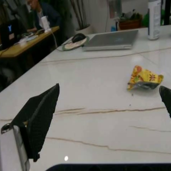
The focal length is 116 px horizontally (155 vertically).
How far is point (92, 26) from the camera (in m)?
2.722
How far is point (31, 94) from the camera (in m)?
0.524
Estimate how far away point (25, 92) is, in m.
0.553
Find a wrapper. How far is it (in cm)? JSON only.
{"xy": [144, 78], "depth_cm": 36.4}
